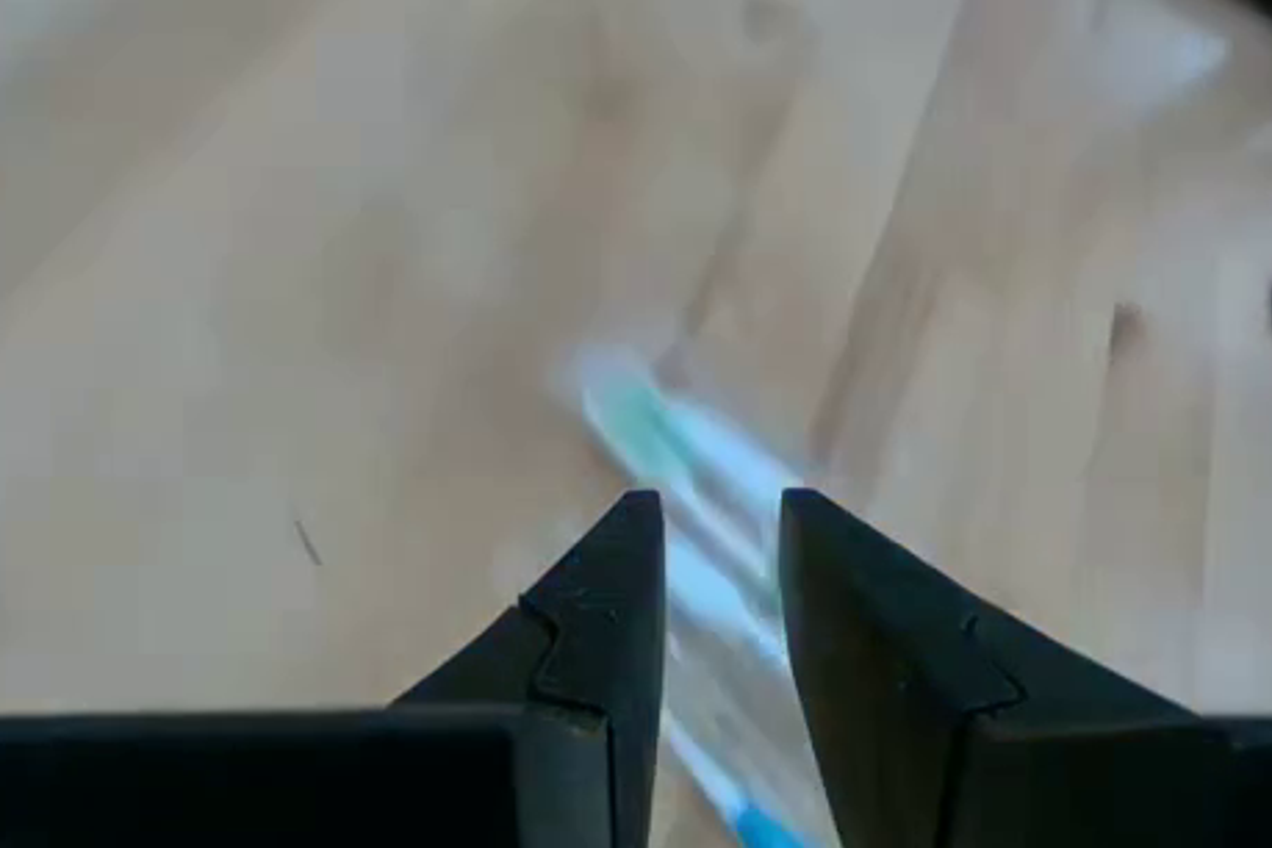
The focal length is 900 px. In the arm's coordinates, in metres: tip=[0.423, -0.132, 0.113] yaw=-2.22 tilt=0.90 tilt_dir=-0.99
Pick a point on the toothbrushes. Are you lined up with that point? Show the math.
Toothbrushes: at (669, 455)
Spot straight below the gripper: (484, 667)
Error right in the picture: about 0.045 m
Error up in the picture: about 0.058 m
Picture right, in the arm's axes = (cos(yaw), sin(yaw)) = (cos(-2.22), sin(-2.22)) = (-0.605, -0.797)
Picture up, in the arm's axes = (-sin(yaw), cos(yaw)) = (0.797, -0.605)
Move = error right * picture right + error up * picture up = 0.045 * (-0.605, -0.797) + 0.058 * (0.797, -0.605) = (0.019, -0.071) m
Target = tip + move = (0.423, -0.132) + (0.019, -0.071) = (0.442, -0.203) m
Length of the move = sqrt(0.019^2 + (-0.071)^2) = 0.073 m
Lined up (within 0.02 m)? 0.073 >= 0.02, so no
